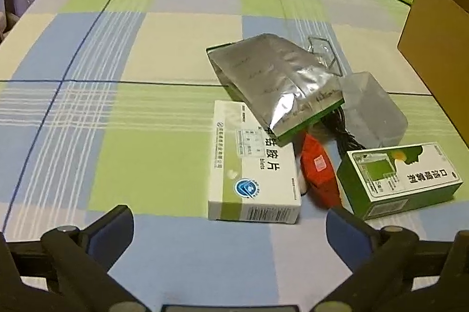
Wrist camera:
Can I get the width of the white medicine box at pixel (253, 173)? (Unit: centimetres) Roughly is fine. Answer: 7
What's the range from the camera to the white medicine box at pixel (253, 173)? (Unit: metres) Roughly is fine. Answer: 0.28
